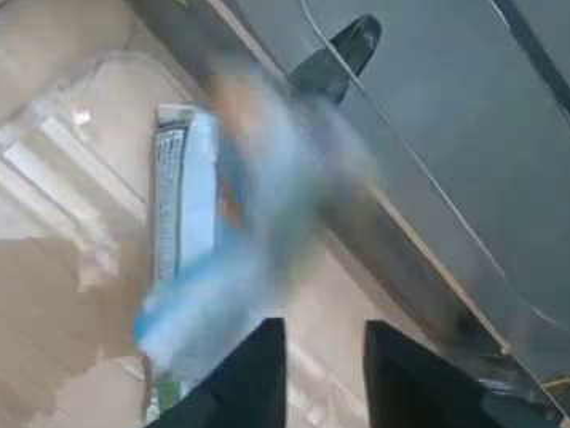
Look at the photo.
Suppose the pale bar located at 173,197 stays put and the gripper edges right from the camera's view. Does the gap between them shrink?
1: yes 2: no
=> 2
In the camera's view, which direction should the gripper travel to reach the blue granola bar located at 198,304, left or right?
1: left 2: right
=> 1
